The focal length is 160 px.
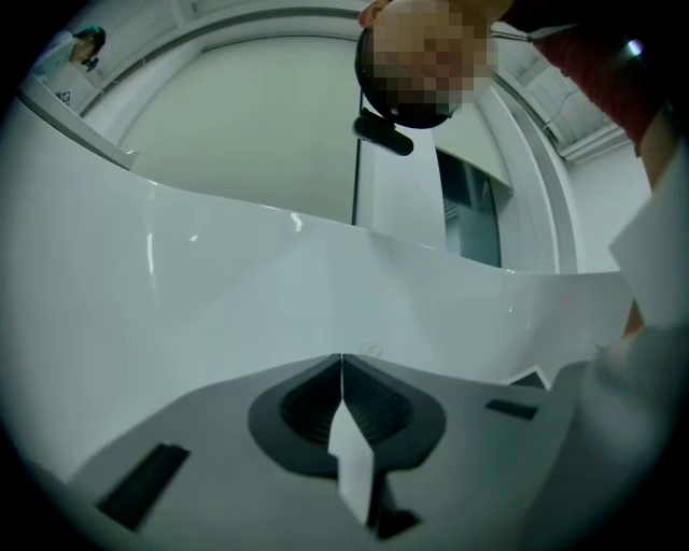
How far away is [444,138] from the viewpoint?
593 millimetres
